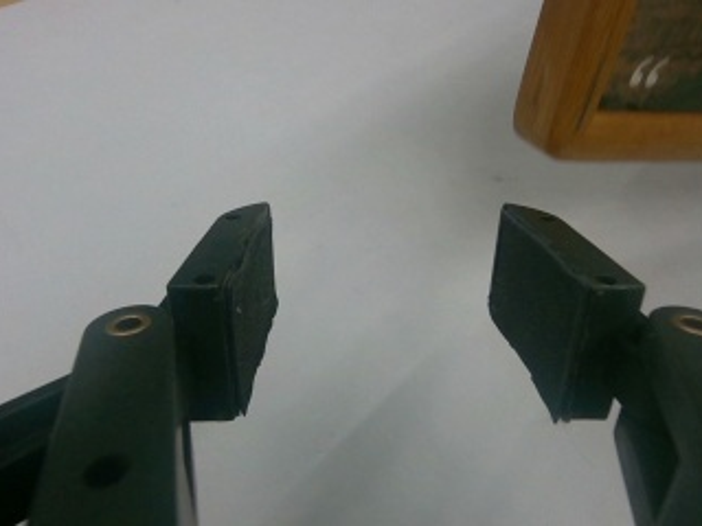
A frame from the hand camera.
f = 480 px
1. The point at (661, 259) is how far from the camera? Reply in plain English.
The point at (661, 259) appears at a camera distance of 18.3 centimeters.
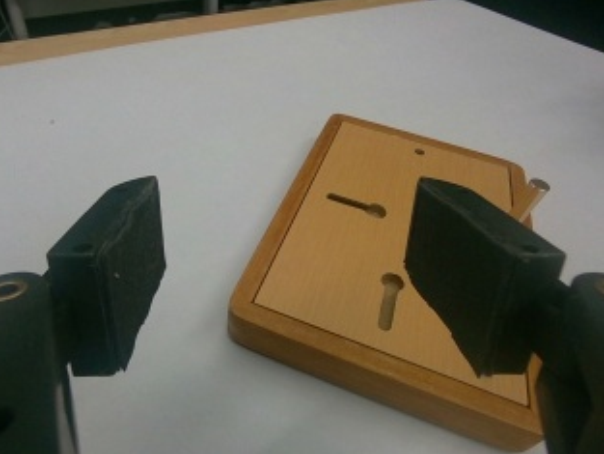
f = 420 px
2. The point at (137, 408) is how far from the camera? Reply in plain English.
The point at (137, 408) appears at a camera distance of 14.5 centimeters.
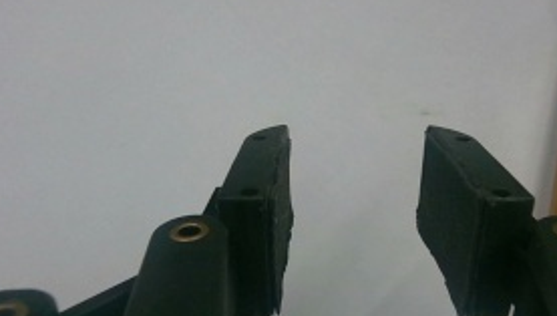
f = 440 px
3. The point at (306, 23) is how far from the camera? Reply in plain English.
The point at (306, 23) appears at a camera distance of 25.9 centimeters.
